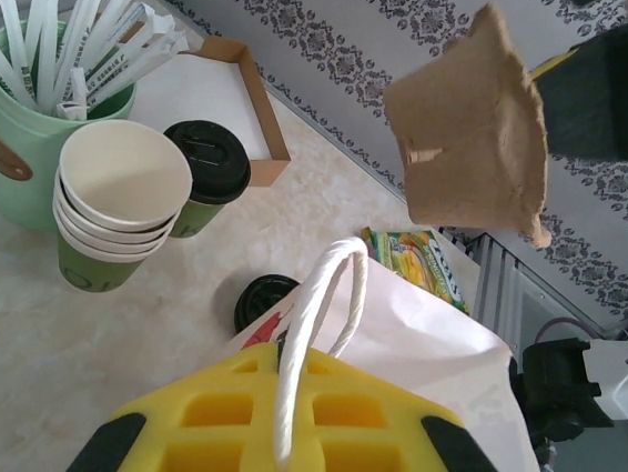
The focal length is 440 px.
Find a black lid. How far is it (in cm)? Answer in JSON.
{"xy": [214, 152], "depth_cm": 39.8}
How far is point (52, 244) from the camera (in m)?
0.405
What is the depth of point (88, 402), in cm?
35.2
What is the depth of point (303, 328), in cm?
7.4
